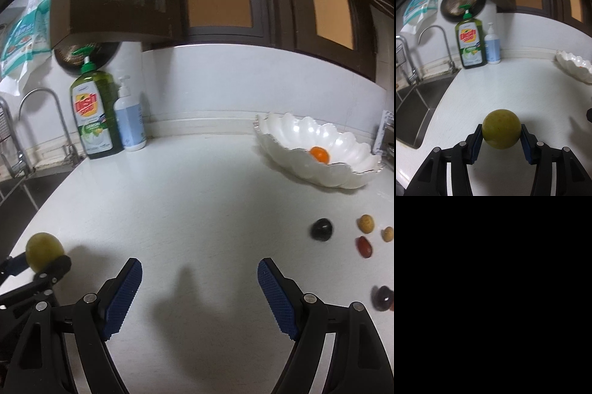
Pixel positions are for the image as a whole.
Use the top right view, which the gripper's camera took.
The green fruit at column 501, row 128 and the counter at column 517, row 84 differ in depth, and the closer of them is the green fruit.
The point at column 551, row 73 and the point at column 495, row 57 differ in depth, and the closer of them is the point at column 551, row 73.
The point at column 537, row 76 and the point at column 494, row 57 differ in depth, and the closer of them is the point at column 537, row 76.
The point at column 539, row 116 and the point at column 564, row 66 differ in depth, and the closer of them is the point at column 539, row 116.
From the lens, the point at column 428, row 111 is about 51.2 cm away.
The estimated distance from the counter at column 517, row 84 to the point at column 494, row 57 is 18.2 cm.
